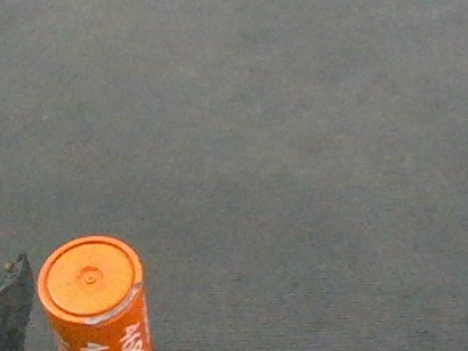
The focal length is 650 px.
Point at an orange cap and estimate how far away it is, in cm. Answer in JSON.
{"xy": [91, 280], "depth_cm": 27.5}
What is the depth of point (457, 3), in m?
0.658
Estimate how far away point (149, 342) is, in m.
0.310
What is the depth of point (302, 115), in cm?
50.0
